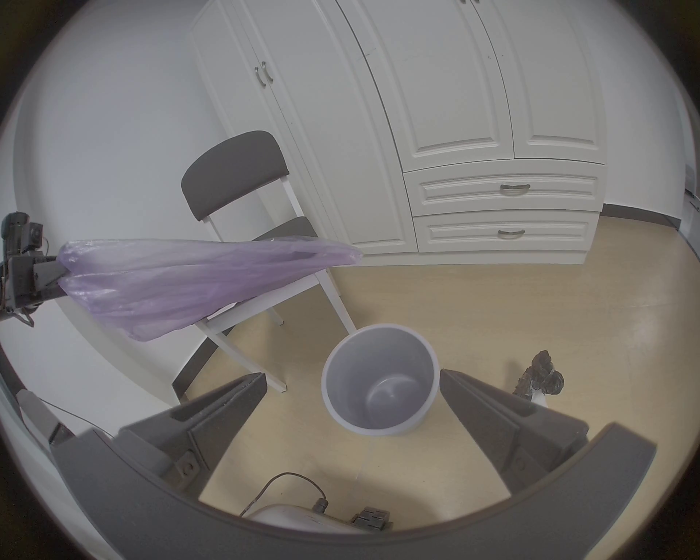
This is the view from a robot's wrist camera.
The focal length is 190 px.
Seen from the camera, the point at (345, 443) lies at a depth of 42.3cm.
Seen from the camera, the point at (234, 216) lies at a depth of 104.5cm.
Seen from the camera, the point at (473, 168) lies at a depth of 51.1cm.
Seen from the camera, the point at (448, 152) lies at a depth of 51.4cm.
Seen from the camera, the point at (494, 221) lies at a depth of 59.6cm.
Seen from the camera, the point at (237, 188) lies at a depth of 55.3cm.
